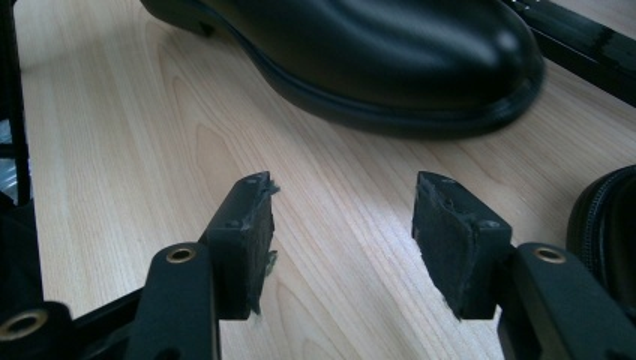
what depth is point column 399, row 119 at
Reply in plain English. From the viewpoint of this photo, point column 399, row 119 is 6.5 inches away.
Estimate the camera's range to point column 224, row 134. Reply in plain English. Along the camera's viewing axis, point column 224, row 134 is 8.7 inches out.
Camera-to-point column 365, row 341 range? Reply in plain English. Point column 365, row 341 has a depth from the camera of 5.9 inches.
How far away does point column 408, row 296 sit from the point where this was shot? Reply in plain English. Point column 408, row 296 has a depth from the camera of 6.1 inches.
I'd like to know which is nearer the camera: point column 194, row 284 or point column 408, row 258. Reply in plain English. Between point column 194, row 284 and point column 408, row 258, the lens is nearest to point column 194, row 284.
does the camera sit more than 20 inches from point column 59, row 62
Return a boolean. False
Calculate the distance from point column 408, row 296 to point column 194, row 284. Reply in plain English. Measured point to point, point column 408, row 296 and point column 194, row 284 are 4.8 inches apart.
